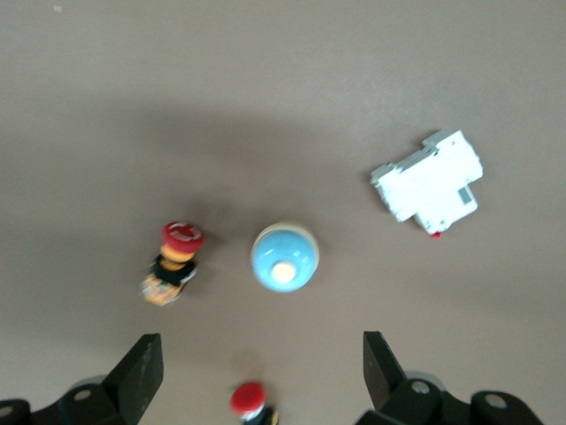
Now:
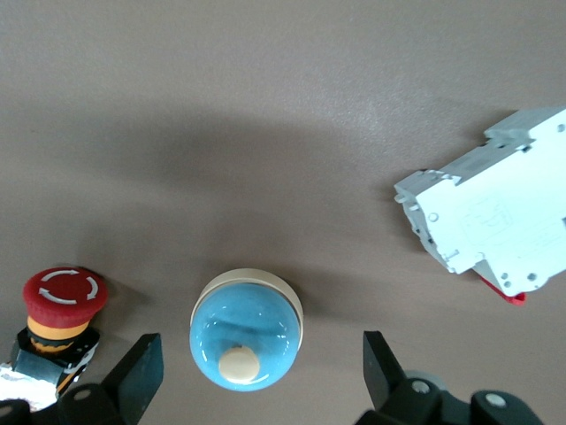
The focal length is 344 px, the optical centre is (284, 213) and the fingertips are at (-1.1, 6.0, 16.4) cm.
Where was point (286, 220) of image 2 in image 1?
[308, 193]
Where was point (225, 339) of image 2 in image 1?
[275, 259]
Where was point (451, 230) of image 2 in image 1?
[398, 197]
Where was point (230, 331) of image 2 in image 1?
[277, 255]
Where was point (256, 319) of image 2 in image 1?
[291, 248]
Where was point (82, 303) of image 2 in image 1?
[193, 240]
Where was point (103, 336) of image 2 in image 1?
[199, 264]
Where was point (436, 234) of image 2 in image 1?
[389, 199]
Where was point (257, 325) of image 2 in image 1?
[292, 252]
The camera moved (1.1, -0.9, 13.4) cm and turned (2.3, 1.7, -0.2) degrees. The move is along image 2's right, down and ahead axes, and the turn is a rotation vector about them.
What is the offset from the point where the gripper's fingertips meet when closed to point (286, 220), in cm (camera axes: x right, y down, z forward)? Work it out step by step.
Same point in image 1: (308, 193)
Lens distortion: small
Without the rotation = (308, 193) rotated by (-2.3, -1.7, 0.2) degrees = (298, 207)
Parallax in y = 207 - 220 = -13 px
Pixels from centre = 207 - 213 = -6 px
Depth = (focal length * move down - pixels from centre * move ahead) / parallax = (344 * (-0.9) - (-6) * 13.4) / (-13) = (-309.6 - (-80.4)) / (-13) = -229.2 / (-13) = 17.6 cm
Right of the camera = (x - centre x) * depth / focal length = (286 - 284) * 17.6 / 344 = 0.1 cm
Down from the camera = (y - centre y) * depth / focal length = (220 - 213) * 17.6 / 344 = 0.4 cm
From the fingertips = (right, down, depth) - fingertips = (0.1, 0.4, 17.6) - (-1.1, 6.0, 16.4) = (1.2, -5.6, 1.2) cm
If I closed now, would that point be between the fingertips? no
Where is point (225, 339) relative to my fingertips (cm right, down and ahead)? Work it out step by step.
Same point in image 1: (275, 259)
Lens distortion: small
Without the rotation = (275, 259) rotated by (-2.3, -1.7, 0.2) degrees = (265, 273)
Parallax in y = 273 - 339 = -66 px
Pixels from centre = 273 - 213 = 60 px
Depth = (focal length * move down - pixels from centre * move ahead) / parallax = (344 * (-0.9) - 60 * 13.4) / (-66) = (-309.6 - 804) / (-66) = -1113.6 / (-66) = 16.9 cm
Right of the camera = (x - centre x) * depth / focal length = (225 - 284) * 16.9 / 344 = -2.9 cm
Down from the camera = (y - centre y) * depth / focal length = (339 - 213) * 16.9 / 344 = 6.2 cm
From the fingertips = (right, down, depth) - fingertips = (-2.9, 6.2, 16.9) - (-1.1, 6.0, 16.4) = (-1.8, 0.2, 0.5) cm
If I closed now, would that point be between the fingertips? yes
